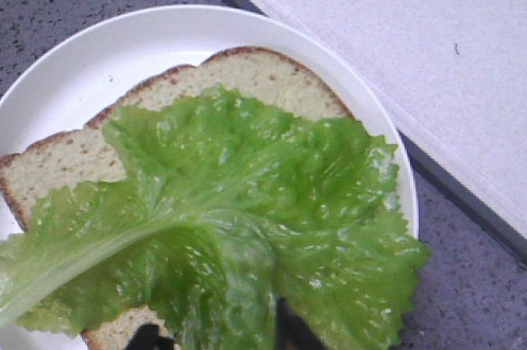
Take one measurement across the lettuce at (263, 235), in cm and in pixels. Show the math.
Real size ~ 14.0 cm
Opposite edges: (31, 226), (419, 242)
Size in the image = sqrt((419 - 31)**2 + (242 - 226)**2) = 388 px
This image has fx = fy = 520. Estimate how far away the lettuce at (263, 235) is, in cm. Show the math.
Distance = focal length * real size / size in the image = 520 * 14.0 / 388 = 18.8 cm
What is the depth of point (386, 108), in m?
0.240
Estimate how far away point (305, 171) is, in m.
0.199
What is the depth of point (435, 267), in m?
0.226
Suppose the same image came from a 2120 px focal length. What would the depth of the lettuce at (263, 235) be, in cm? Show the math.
Distance = focal length * real size / size in the image = 2120 * 14.0 / 388 = 76.5 cm
